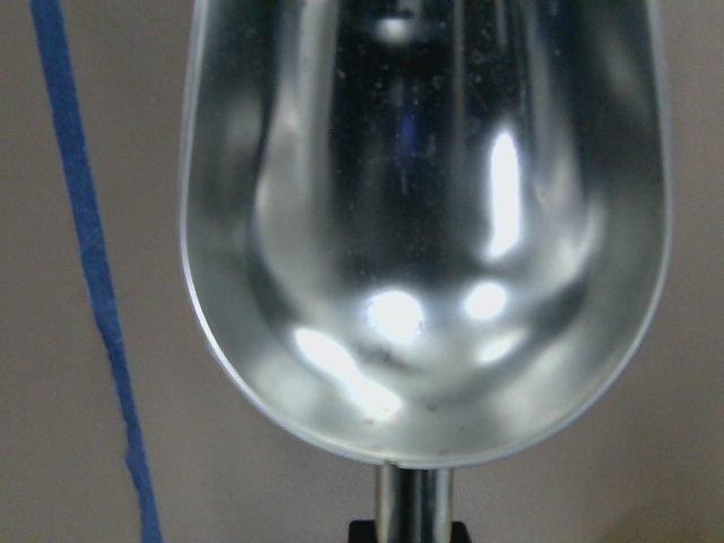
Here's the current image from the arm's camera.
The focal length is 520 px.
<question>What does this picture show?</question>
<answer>A close-up of a shiny, silver-coloured metal scoop over a plain greyish-brown surface, with a blue line running down the left side.</answer>
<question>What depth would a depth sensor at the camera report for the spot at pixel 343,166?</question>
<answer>147 mm.</answer>
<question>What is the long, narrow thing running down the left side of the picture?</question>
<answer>A blue line</answer>
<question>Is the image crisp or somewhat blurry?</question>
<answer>Somewhat blurry</answer>
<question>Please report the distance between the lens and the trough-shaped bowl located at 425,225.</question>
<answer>144 mm.</answer>
